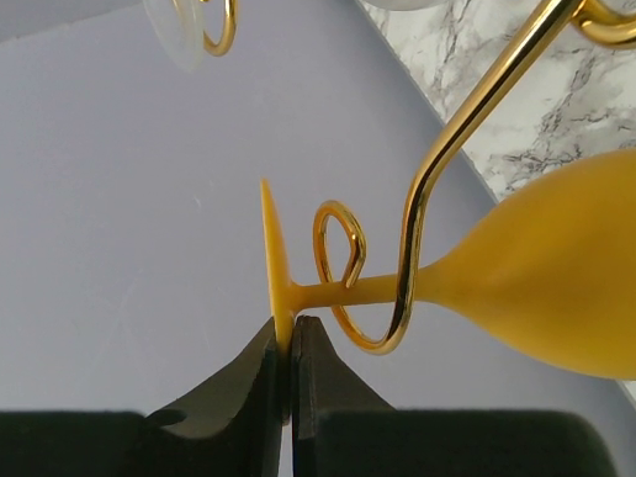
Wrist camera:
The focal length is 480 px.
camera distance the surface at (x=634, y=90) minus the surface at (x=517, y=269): 195 millimeters
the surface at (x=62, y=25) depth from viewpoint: 515 millimeters
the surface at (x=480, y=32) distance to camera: 418 millimeters
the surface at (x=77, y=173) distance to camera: 454 millimeters
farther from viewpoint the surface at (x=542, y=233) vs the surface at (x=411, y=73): the surface at (x=411, y=73)
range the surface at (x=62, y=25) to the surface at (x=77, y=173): 180 millimeters
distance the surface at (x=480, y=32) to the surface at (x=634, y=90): 140 millimeters
